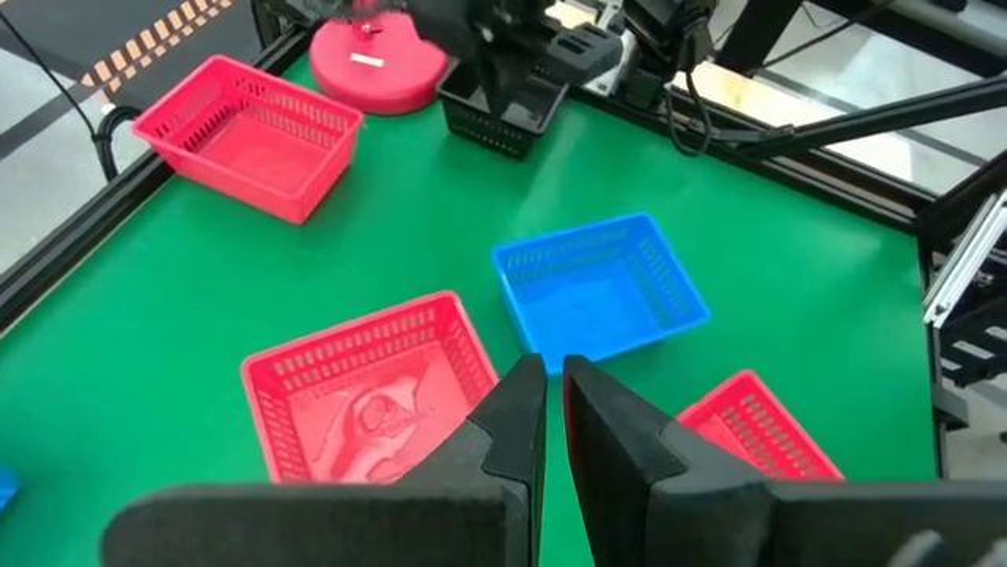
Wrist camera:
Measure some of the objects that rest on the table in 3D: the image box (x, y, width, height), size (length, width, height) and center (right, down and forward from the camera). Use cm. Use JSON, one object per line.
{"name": "pink plastic basket", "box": [134, 57, 229, 167], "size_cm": [15.7, 11.6, 5.3], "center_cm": [-21.6, -12.2, 45.7]}

